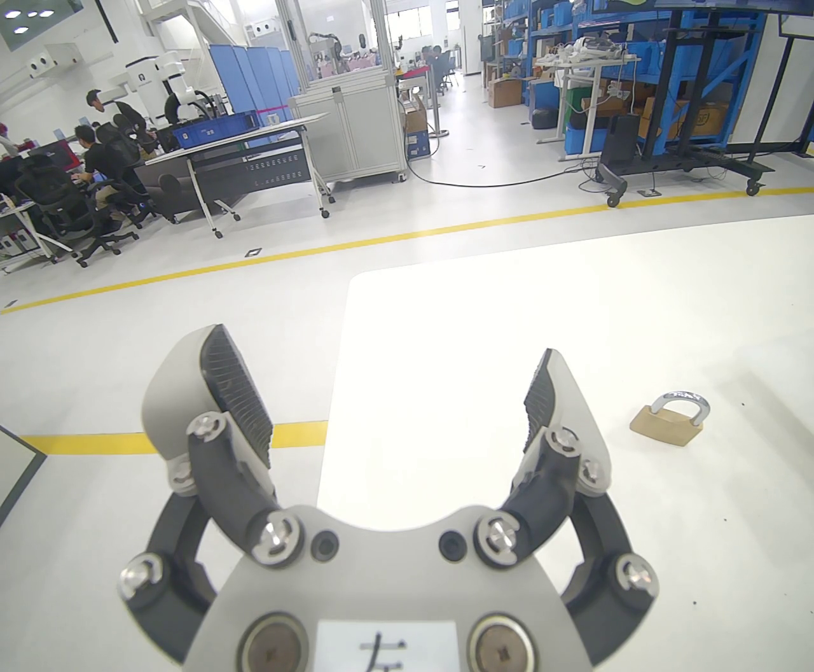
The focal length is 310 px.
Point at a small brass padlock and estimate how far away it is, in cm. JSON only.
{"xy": [659, 423], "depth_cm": 25.1}
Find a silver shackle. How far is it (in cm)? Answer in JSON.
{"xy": [665, 398], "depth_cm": 23.5}
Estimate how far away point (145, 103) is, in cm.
275.5
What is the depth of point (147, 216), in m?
3.793
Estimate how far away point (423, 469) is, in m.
0.283
